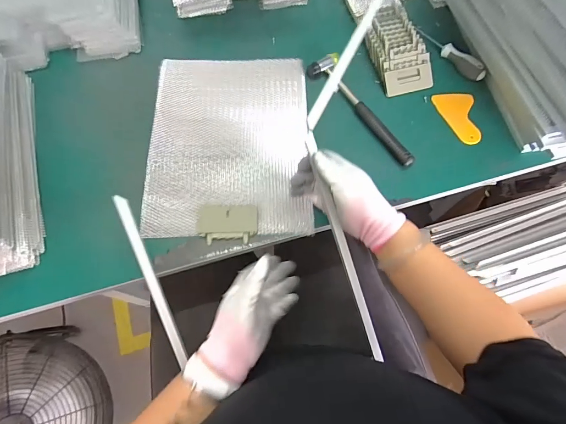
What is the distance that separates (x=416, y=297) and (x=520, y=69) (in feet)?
1.237

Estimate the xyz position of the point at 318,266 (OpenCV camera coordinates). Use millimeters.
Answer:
(62, 94, 583)

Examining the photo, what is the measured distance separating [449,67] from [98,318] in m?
1.184

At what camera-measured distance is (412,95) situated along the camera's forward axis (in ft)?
1.931

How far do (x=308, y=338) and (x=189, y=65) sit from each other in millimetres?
519

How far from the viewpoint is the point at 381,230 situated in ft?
1.319

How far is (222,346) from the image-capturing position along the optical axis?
38.1cm

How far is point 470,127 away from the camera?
567 millimetres

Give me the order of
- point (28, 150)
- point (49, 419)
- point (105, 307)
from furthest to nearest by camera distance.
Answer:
1. point (105, 307)
2. point (49, 419)
3. point (28, 150)

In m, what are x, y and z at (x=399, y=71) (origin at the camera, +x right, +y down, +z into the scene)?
(0.198, -0.240, 0.576)

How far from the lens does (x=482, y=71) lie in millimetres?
581

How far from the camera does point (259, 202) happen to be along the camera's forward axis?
0.511 m

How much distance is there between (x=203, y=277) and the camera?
0.634 m

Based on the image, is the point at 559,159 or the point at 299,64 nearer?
the point at 559,159

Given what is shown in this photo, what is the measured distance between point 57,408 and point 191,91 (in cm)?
84.5

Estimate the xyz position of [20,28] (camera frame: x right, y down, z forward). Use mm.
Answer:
(-428, -300, 551)

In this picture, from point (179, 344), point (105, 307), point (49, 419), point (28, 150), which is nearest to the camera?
point (179, 344)

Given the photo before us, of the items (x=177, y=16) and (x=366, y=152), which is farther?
(x=177, y=16)

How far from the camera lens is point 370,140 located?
0.541 metres

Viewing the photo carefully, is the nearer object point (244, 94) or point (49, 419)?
point (244, 94)

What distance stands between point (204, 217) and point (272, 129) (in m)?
0.184

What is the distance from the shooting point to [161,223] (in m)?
0.494

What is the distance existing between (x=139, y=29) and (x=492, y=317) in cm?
70.8
